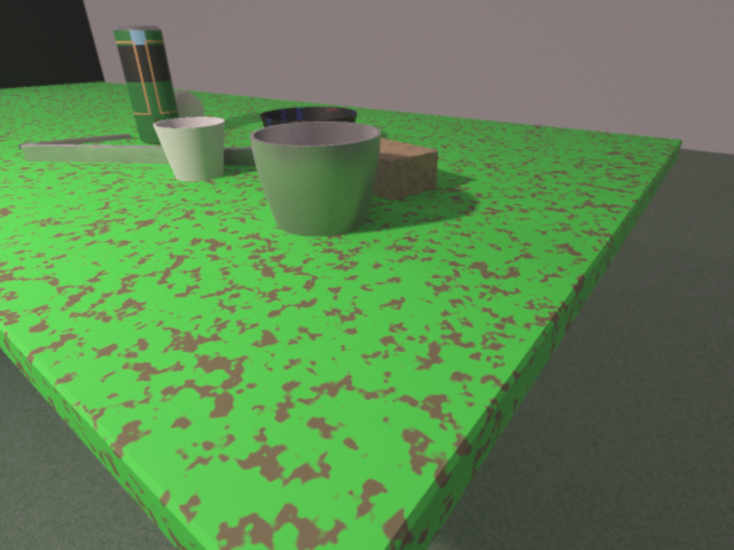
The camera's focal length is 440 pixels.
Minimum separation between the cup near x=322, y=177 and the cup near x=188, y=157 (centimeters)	10.7
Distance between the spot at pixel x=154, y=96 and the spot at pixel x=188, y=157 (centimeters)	20.3
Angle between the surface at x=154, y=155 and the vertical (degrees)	0
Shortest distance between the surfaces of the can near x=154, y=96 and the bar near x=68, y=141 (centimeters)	2.6
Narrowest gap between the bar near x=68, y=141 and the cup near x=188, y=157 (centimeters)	21.8
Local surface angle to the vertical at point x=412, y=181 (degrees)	0
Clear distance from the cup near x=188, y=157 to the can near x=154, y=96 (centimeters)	14.4
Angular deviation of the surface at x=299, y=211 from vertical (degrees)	12
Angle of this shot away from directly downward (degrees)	62
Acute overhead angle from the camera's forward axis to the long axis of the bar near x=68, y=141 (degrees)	60
